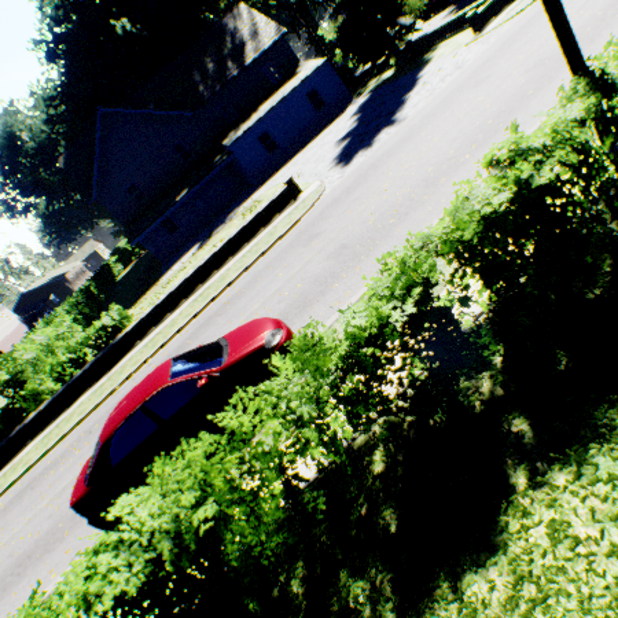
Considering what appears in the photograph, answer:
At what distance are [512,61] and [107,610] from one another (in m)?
17.0

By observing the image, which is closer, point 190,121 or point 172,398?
point 172,398

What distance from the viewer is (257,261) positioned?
17063 millimetres

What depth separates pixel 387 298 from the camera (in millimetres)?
4612

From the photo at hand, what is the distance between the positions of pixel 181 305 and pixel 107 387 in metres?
4.42

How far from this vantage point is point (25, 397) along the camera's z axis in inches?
837

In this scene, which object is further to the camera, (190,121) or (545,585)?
(190,121)

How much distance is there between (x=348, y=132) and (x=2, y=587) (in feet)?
77.4

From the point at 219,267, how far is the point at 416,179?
11007 millimetres

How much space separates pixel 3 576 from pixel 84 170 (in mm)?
33608

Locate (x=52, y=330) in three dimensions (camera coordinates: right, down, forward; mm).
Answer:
(-14617, 1170, 26684)

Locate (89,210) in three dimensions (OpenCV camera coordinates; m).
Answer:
(-37.57, -17.21, 79.69)

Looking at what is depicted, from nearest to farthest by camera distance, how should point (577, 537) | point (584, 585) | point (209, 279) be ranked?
point (584, 585)
point (577, 537)
point (209, 279)

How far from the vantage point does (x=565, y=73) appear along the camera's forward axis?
10367mm

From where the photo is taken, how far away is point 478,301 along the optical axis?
5.87 meters

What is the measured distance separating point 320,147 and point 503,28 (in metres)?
12.1

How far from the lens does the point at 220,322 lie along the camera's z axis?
14438 millimetres

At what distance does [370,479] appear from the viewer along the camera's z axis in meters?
5.36

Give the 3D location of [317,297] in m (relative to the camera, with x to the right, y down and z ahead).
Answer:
(0.26, -0.30, 10.59)

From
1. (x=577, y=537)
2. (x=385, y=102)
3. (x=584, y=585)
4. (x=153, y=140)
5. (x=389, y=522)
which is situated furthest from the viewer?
(x=153, y=140)

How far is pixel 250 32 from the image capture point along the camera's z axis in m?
37.8

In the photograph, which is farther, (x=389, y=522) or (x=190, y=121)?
(x=190, y=121)

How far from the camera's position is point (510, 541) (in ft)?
12.3
